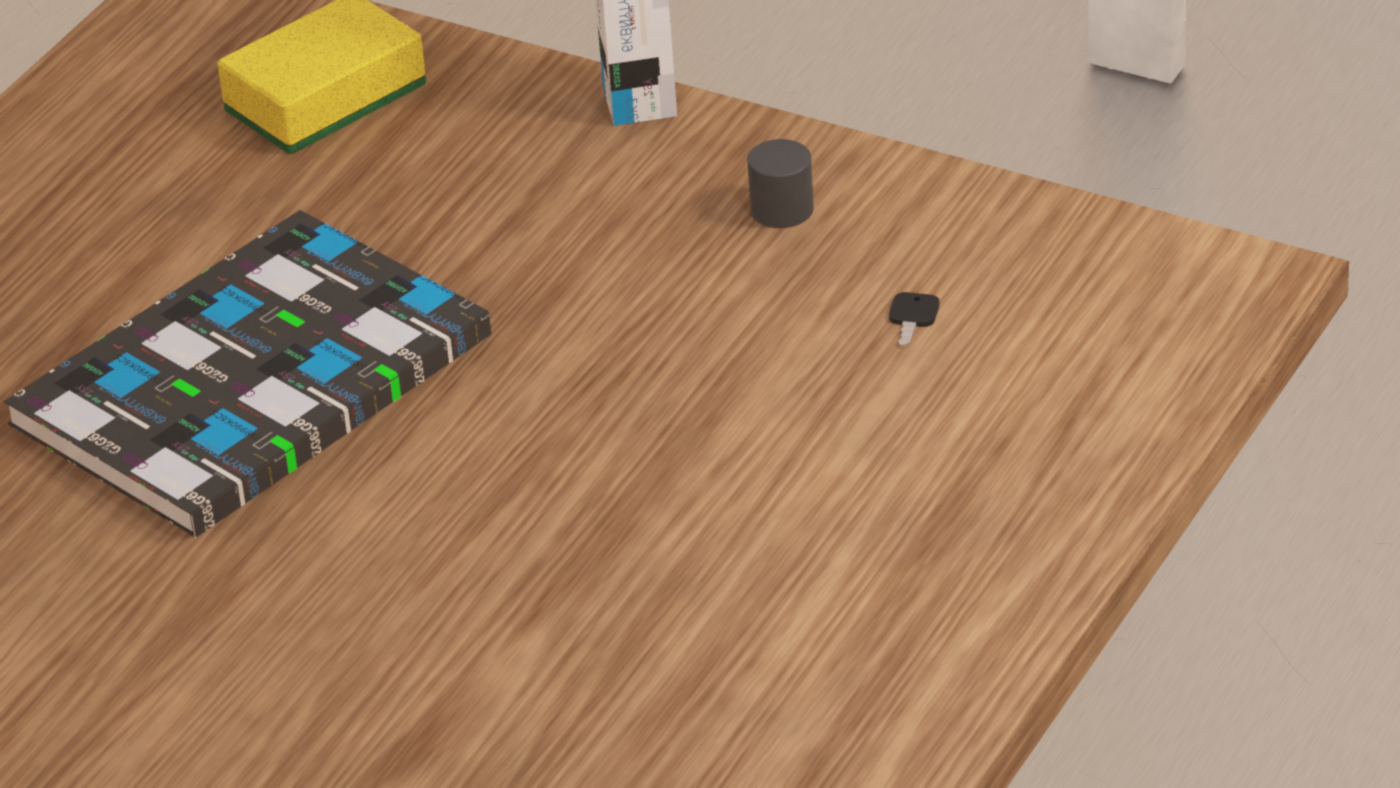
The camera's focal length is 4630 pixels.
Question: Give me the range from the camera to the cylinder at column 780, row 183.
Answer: 2.79 metres

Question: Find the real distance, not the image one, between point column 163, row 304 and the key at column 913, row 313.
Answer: 0.45 metres

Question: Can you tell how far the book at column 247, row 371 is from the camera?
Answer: 2.71 metres

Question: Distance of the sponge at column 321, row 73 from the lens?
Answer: 2.91 metres

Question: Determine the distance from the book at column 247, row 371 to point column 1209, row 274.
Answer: 0.57 metres

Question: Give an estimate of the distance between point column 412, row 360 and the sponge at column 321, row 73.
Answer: 0.28 metres

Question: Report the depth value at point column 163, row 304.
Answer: 2.76 metres

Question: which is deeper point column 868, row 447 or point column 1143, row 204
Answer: Point column 1143, row 204

